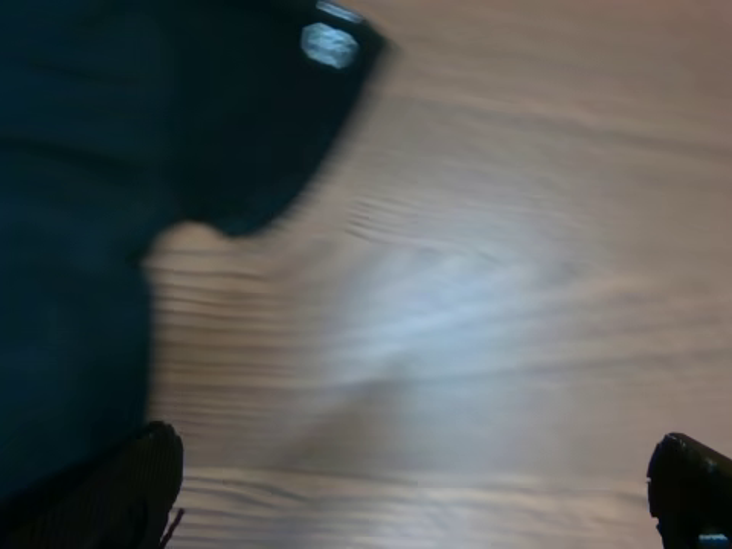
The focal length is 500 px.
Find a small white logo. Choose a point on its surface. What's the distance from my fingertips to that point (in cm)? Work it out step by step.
Where the fingertips would meet: at (415, 451), depth ~ 9.5 cm
Small white logo: at (328, 43), depth ~ 27.1 cm
Ahead = object depth - fingertip depth = 27.1 - 9.5 = 17.6 cm
Right of the fingertips ~ -4.9 cm
Down from the fingertips ~ -16.2 cm
Total distance = sqrt(ahead**2 + right**2 + down**2) = sqrt(17.6**2 + (-4.9)**2 + (-16.2)**2) = 24.4 cm
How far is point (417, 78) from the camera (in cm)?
29.3
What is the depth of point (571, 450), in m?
0.277
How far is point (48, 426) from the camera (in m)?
0.214
